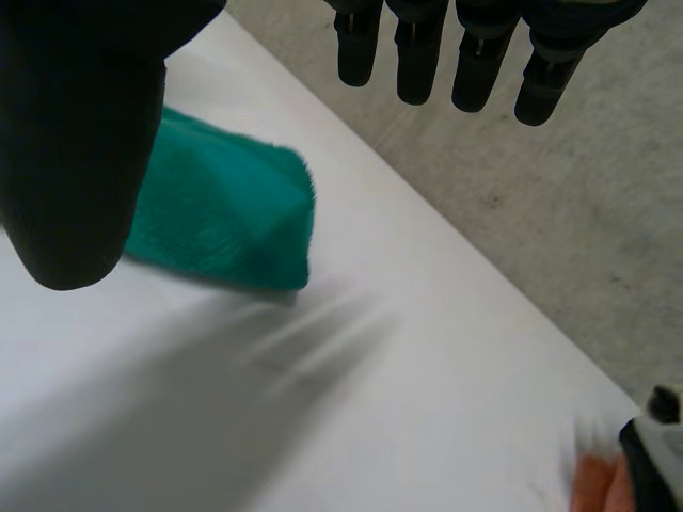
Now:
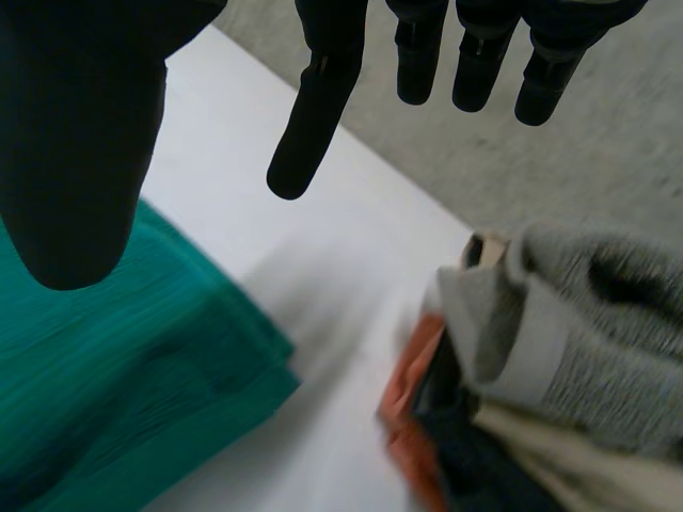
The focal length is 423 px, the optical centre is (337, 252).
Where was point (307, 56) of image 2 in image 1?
[447, 178]
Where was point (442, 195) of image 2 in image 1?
[566, 324]
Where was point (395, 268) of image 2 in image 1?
[543, 398]
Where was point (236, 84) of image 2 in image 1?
[390, 199]
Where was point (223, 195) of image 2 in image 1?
[403, 306]
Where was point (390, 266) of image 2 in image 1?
[538, 395]
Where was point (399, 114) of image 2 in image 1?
[531, 241]
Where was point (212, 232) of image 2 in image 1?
[402, 341]
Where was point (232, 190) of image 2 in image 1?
[407, 301]
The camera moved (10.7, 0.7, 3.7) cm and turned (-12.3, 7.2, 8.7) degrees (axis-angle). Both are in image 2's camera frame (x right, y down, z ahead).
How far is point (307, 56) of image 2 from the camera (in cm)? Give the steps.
Same point in image 1: (447, 178)
Lens distortion: small
Corrected for the turn = (447, 178) rotated by (12.3, -7.2, -8.7) degrees = (377, 70)
Shift in x = 377 − 307 = 70 px
Pixels from centre = 377 − 337 = 40 px
Depth = (focal length × move right − pixels from centre × move ahead) ÷ shift = (423 × 10.7 − 40 × 3.7) ÷ 70 = (4526.1 − 148) ÷ 70 = 4378.1 ÷ 70 = 62.5 cm
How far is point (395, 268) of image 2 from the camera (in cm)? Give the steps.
Same point in image 1: (543, 398)
Lens distortion: small
Corrected for the turn = (543, 398) rotated by (12.3, -7.2, -8.7) degrees = (485, 272)
Shift in x = 485 − 395 = 90 px
Pixels from centre = 485 − 337 = 148 px
Depth = (focal length × move right − pixels from centre × move ahead) ÷ shift = (423 × 10.7 − 148 × 3.7) ÷ 90 = (4526.1 − 547.6) ÷ 90 = 3978.5 ÷ 90 = 44.2 cm
